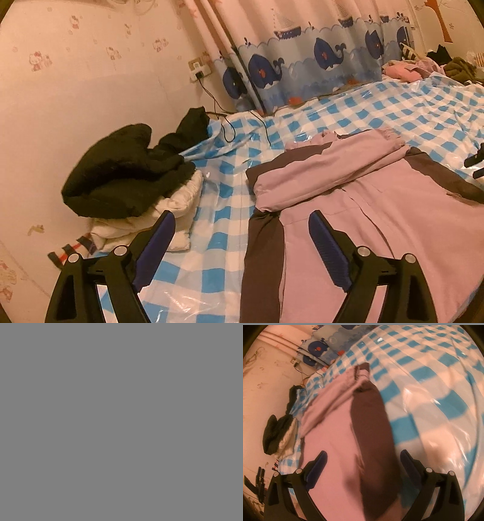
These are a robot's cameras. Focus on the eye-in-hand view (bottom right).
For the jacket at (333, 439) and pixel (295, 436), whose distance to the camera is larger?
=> pixel (295, 436)
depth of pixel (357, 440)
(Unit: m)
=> 0.191m
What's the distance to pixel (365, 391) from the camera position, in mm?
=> 247mm
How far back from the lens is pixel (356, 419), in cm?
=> 22.5cm
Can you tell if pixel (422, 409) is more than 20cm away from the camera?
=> no
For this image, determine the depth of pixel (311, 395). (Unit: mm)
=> 711mm
